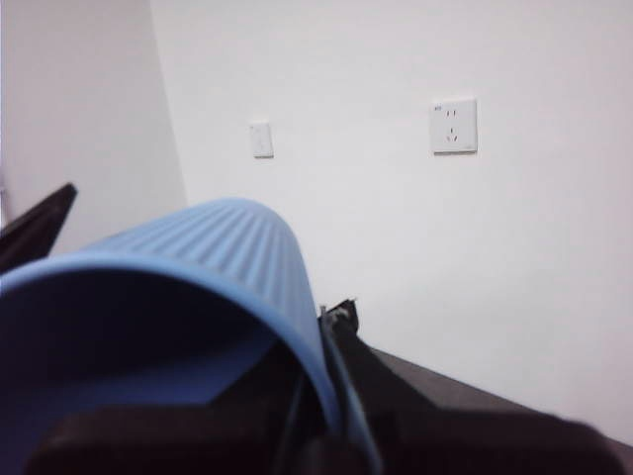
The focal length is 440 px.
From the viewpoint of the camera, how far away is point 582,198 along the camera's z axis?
658 mm

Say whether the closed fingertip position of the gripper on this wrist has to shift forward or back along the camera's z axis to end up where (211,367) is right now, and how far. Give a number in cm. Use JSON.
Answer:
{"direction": "forward", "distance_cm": 3.8}

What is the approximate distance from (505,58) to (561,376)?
1.716 feet

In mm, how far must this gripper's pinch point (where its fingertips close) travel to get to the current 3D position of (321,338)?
11

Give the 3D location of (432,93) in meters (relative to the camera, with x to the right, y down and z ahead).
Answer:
(0.183, -0.241, 0.755)

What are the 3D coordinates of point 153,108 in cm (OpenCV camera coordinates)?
(-43.6, -32.6, 114.5)

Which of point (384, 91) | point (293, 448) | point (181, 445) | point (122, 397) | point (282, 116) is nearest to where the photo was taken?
point (181, 445)

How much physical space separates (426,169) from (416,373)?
0.45 metres

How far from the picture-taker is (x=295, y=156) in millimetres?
998

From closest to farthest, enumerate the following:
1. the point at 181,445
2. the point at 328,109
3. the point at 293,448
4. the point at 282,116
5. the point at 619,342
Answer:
the point at 181,445 → the point at 293,448 → the point at 619,342 → the point at 328,109 → the point at 282,116

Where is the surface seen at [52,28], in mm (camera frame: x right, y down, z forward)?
(-620, -475, 1018)

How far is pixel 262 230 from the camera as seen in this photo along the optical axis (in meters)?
0.14

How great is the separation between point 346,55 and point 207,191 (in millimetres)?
587

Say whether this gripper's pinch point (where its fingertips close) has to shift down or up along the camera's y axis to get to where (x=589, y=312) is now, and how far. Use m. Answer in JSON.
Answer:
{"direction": "down", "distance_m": 0.089}

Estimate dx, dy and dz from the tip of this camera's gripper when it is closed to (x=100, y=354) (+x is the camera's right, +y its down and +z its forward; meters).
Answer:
(-0.070, 0.007, 0.014)

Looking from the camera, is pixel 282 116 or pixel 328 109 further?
pixel 282 116

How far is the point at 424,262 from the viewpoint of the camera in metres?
0.87

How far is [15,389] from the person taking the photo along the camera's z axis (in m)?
0.11

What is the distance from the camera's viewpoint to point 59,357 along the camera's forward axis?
12.3cm

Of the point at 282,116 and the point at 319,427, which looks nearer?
the point at 319,427

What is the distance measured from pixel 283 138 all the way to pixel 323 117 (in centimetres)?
12.8

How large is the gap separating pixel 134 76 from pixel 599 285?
42.97 inches

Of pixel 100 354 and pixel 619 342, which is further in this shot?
pixel 619 342

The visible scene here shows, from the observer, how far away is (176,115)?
121.8 cm

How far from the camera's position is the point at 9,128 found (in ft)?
3.33

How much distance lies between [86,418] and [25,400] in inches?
2.96

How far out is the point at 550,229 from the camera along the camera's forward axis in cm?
69.8
